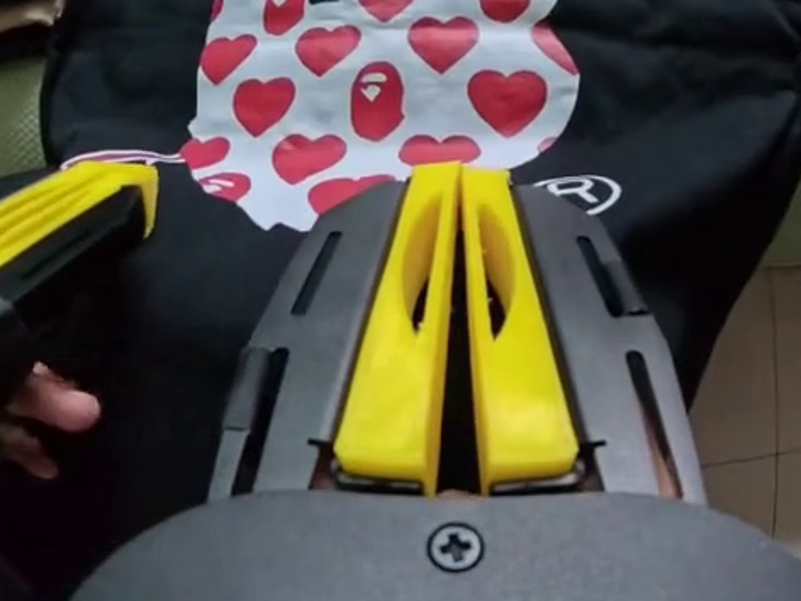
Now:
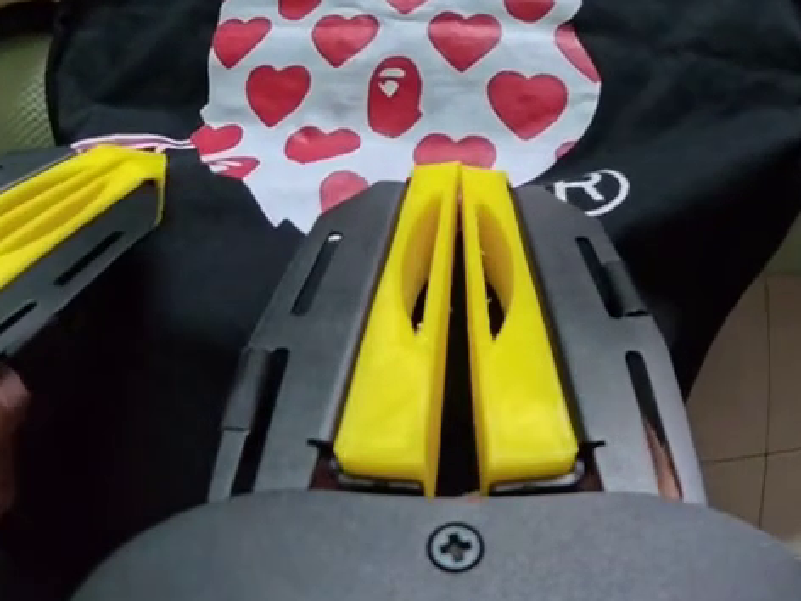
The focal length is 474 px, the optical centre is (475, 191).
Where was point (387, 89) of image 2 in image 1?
[369, 93]
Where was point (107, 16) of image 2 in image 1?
[100, 39]
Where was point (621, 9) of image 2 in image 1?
[597, 3]
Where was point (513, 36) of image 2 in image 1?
[490, 36]
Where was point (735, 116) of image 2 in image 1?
[716, 104]
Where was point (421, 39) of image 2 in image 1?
[402, 45]
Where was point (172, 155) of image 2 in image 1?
[162, 168]
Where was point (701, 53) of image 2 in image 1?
[678, 44]
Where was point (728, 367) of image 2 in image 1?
[737, 365]
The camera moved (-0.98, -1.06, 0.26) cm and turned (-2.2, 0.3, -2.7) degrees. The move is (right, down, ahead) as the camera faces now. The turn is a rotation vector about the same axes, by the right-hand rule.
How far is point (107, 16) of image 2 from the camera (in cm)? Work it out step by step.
In image 1: (100, 39)
Lens distortion: too large to triangulate
Depth ≈ 27.8 cm
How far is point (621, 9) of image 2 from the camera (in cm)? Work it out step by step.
In image 1: (597, 3)
Lens distortion: too large to triangulate
Depth ≈ 26.6 cm
